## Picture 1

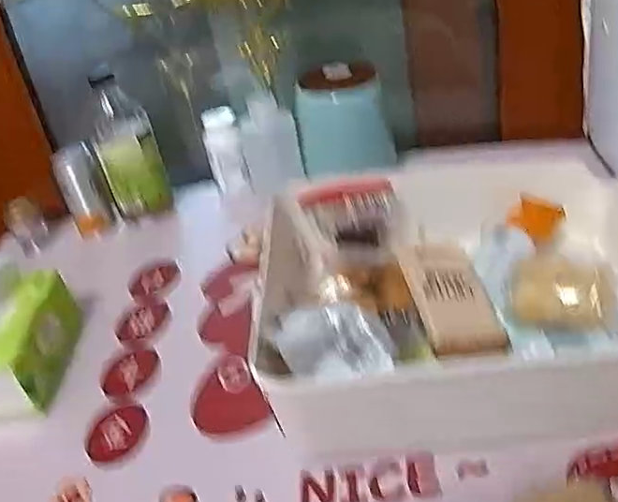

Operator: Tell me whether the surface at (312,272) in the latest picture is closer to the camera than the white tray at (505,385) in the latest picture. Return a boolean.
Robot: false
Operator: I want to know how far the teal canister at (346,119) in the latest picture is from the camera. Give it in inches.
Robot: 24.5 in from the camera.
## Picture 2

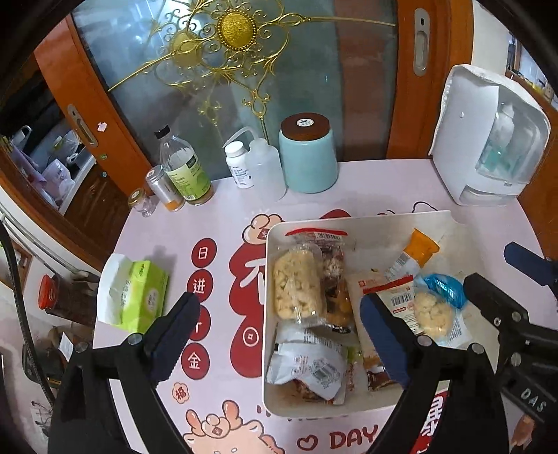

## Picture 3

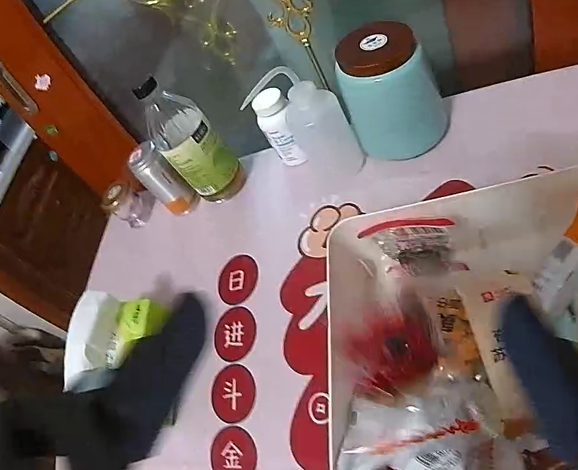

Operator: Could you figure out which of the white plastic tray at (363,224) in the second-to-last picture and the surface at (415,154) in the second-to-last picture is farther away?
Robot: The more distant is the surface at (415,154) in the second-to-last picture.
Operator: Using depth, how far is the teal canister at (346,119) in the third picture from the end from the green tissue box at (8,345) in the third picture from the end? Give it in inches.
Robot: Best guess: 16.1 in.
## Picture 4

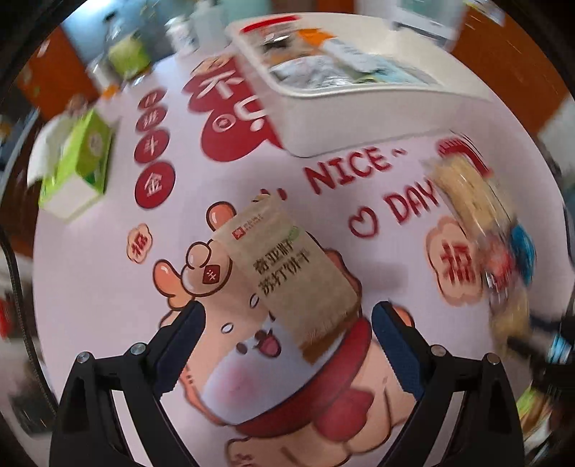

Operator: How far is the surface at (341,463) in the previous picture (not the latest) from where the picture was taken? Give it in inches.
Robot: 9.6 in, roughly.
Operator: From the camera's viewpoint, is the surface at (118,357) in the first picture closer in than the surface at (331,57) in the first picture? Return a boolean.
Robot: true
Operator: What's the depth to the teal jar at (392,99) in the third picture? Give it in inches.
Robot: About 15.2 in.
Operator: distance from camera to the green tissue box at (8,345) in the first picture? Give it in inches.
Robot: Estimated at 17.4 in.
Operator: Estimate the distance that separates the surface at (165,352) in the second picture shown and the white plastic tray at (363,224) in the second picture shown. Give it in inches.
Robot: It comes to 11.0 in.
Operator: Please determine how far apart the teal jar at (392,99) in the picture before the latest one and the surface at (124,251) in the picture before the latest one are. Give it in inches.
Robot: 18.0 in or so.
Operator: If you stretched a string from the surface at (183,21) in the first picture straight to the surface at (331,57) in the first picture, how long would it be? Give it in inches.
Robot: Around 7.5 in.
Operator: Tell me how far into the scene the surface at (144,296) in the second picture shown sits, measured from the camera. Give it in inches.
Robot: That's 11.9 in.
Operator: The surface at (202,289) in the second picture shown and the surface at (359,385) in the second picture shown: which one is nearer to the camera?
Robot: The surface at (359,385) in the second picture shown, by the look of it.
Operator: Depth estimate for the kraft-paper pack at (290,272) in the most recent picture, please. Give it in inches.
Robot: 6.3 in from the camera.
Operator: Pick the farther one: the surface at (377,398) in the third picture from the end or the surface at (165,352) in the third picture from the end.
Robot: The surface at (377,398) in the third picture from the end is more distant.
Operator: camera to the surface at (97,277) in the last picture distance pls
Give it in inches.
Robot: Approximately 6.9 in.
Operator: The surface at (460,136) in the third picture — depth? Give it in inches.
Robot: Looks like 17.4 in.
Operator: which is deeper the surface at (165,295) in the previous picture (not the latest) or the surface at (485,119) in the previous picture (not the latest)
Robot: My answer is the surface at (165,295) in the previous picture (not the latest).
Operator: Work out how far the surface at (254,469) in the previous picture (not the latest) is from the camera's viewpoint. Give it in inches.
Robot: The depth is 13.7 in.
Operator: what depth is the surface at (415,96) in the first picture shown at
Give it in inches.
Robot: The depth is 29.8 in.
